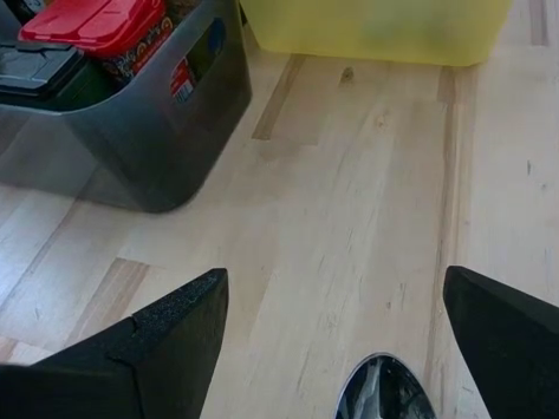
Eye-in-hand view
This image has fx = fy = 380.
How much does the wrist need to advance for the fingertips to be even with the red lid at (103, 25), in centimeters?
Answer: 9.7 cm
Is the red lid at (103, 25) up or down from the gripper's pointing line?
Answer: up
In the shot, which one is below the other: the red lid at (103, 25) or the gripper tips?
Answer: the gripper tips
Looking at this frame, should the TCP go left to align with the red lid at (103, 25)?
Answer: yes
